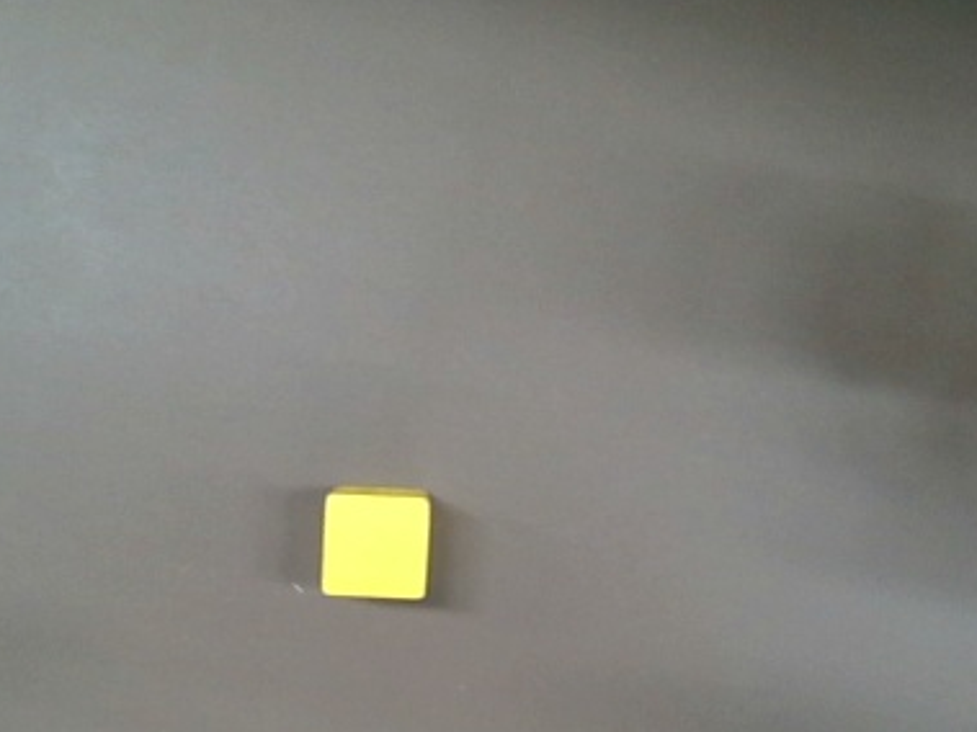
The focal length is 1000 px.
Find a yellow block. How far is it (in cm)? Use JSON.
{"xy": [375, 534], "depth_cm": 45.9}
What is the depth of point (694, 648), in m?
0.526
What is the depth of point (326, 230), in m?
0.513
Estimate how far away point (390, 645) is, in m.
0.530
